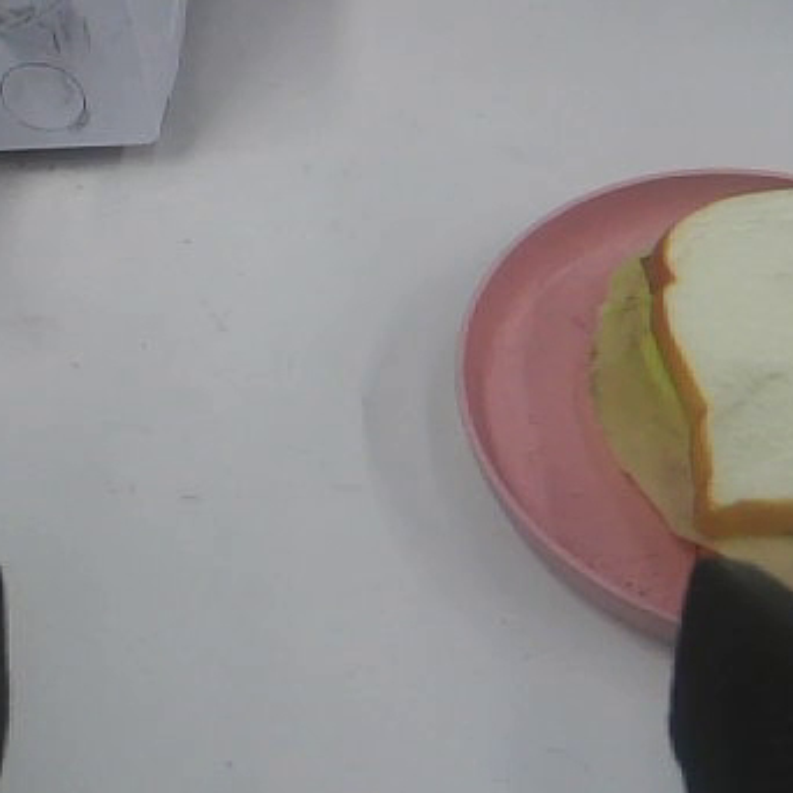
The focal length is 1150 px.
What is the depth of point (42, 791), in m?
0.36
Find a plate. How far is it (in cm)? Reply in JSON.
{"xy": [578, 508], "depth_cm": 40.0}
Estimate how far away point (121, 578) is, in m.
0.40
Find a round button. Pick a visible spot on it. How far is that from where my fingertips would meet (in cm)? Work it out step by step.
Where the fingertips would meet: at (344, 644), depth ≈ 12.0 cm
Round button: at (42, 96), depth ≈ 49.8 cm
Ahead = object depth − fingertip depth = 49.8 − 12.0 = 37.8 cm
Right of the fingertips ≈ -12.9 cm
Down from the fingertips ≈ -13.7 cm
Total distance = √(ahead² + right² + down²) = √(37.8² + (-12.9)² + (-13.7)²) = 42.2 cm
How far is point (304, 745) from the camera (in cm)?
36.0
